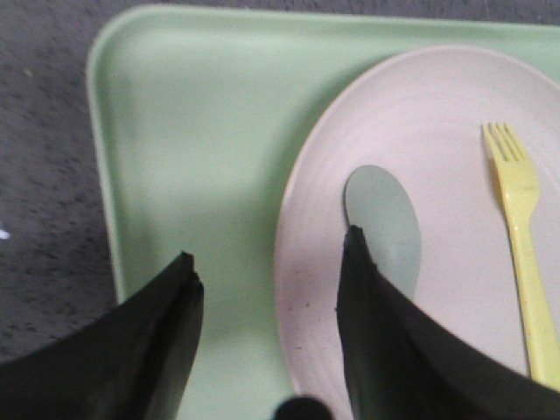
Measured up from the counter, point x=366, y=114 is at 19 mm.
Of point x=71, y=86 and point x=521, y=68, point x=521, y=68 is higher.
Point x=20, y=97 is 0 mm above the counter.
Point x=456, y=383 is 140 mm above the counter.
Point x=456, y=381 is 139 mm above the counter.
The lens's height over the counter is 195 mm.
